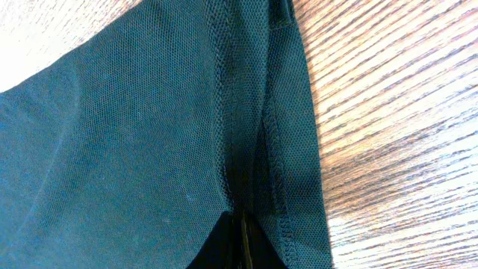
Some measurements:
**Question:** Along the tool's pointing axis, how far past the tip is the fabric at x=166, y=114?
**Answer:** 3.4 cm

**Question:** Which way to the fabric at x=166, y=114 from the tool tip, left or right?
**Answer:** Left

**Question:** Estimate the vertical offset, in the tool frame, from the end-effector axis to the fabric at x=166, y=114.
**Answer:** 3.3 cm up

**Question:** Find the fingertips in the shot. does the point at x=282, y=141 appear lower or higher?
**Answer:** Higher

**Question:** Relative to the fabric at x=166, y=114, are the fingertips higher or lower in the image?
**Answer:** Lower

